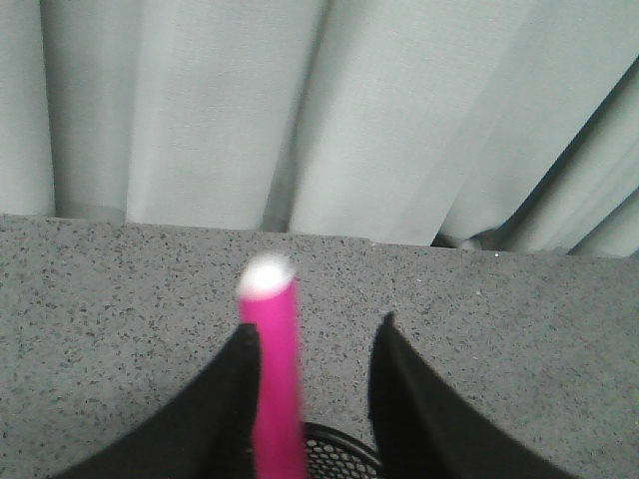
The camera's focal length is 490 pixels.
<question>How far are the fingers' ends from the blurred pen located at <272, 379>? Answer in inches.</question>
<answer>~1.2 in.</answer>
